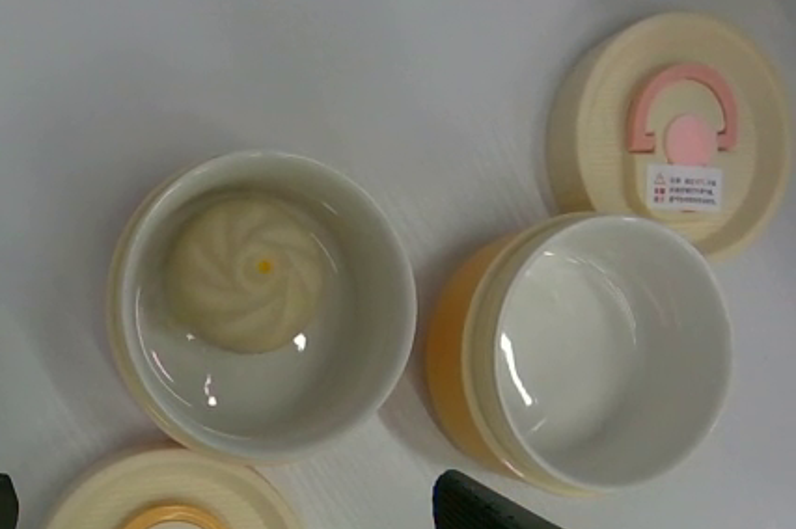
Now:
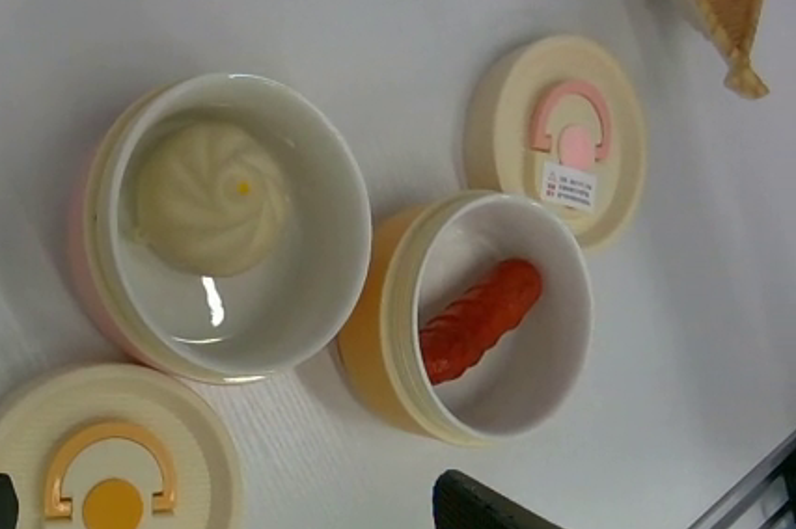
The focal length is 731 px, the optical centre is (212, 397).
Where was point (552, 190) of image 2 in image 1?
[661, 195]
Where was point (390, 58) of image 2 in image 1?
[446, 85]
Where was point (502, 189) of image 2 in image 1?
[594, 206]
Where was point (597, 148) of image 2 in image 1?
[719, 135]
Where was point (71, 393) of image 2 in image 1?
[124, 481]
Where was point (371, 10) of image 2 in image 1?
[418, 38]
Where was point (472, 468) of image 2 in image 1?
[593, 516]
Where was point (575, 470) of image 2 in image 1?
[733, 508]
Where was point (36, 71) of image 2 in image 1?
[68, 174]
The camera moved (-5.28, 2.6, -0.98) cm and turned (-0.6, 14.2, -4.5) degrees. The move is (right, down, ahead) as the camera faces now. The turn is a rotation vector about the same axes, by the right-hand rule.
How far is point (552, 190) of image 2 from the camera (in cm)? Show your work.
Match in image 1: (661, 195)
Lens distortion: small
With the camera's turn undone = (661, 195) rotated by (0.6, -14.2, 4.5) degrees = (454, 235)
Parallax in x = 454 - 552 = -98 px
Pixels from centre = 454 - 212 = 242 px
Depth = (focal length * move right - pixels from centre * move ahead) / parallax = (731 * (-5.28) - 242 * (-0.98)) / (-98) = (-3859.68 - (-237.16)) / (-98) = -3622.52 / (-98) = 37.0 cm
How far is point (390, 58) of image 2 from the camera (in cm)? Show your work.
Match in image 1: (446, 85)
Lens distortion: small
With the camera's turn undone = (446, 85) rotated by (0.6, -14.2, 4.5) degrees = (281, 103)
Parallax in x = 281 - 390 = -109 px
Pixels from centre = 281 - 212 = 69 px
Depth = (focal length * move right - pixels from centre * move ahead) / parallax = (731 * (-5.28) - 69 * (-0.98)) / (-109) = (-3859.68 - (-67.62)) / (-109) = -3792.06 / (-109) = 34.8 cm
